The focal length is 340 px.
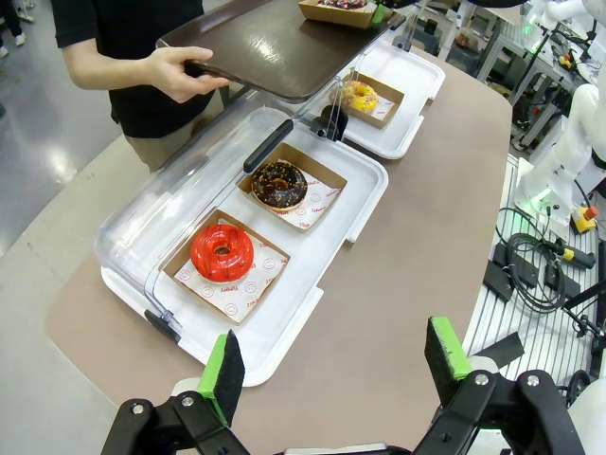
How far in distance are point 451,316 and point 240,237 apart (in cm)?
36.6

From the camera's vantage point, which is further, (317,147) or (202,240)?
(317,147)

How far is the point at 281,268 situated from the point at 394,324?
195 mm

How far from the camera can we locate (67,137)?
1462 mm

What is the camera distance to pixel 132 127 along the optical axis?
748 mm

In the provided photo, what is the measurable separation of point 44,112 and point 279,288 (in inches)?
61.26

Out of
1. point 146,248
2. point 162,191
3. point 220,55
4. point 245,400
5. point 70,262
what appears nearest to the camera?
point 146,248

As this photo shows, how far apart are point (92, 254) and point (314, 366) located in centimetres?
39.4

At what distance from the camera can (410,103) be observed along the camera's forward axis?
0.77 m

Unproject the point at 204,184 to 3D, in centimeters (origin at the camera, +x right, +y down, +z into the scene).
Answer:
(-11.0, -5.4, 37.6)

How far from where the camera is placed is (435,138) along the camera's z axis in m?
0.73

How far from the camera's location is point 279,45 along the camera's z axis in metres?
0.48

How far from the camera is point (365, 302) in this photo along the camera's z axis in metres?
0.52

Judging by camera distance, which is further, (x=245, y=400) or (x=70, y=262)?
(x=70, y=262)

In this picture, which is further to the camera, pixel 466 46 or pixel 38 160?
pixel 466 46

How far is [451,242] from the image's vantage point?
59.7 cm

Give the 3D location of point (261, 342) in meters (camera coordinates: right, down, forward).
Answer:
(-0.056, 0.154, 0.460)

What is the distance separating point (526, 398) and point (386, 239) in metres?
0.51

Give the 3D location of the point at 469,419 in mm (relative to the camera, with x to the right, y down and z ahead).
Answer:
(44, 49, 73)

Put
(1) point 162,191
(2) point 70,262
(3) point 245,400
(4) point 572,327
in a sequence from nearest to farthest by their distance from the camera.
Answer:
1. (1) point 162,191
2. (3) point 245,400
3. (4) point 572,327
4. (2) point 70,262

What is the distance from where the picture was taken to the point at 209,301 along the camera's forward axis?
0.48 metres

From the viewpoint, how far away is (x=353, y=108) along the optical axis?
0.69 m

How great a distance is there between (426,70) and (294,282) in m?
0.74
